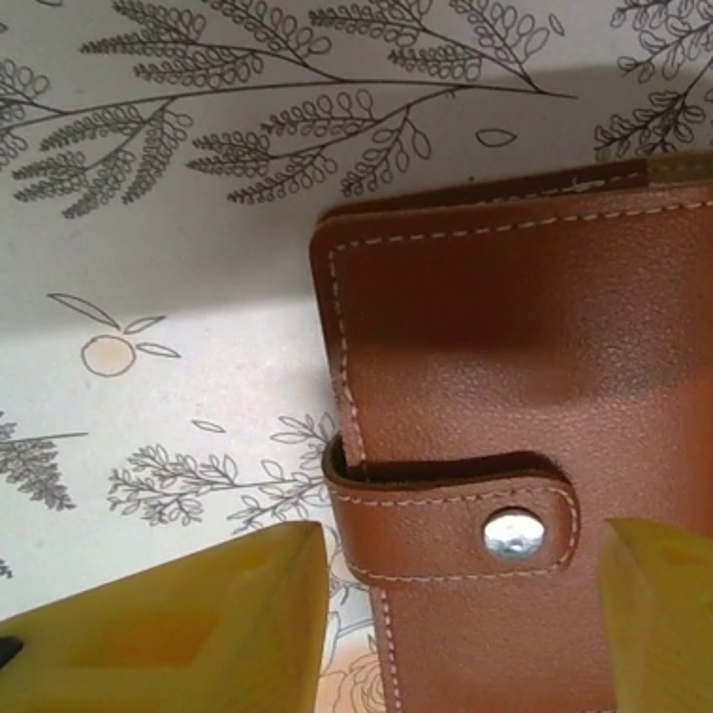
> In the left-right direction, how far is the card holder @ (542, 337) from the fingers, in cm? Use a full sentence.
The left/right gap between the gripper fingers and the card holder @ (542, 337) measures 1.2 centimetres to the right.
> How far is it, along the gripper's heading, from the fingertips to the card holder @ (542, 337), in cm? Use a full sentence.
Projected onto the approach axis, the distance from the fingertips to the card holder @ (542, 337) comes to 2.4 centimetres.
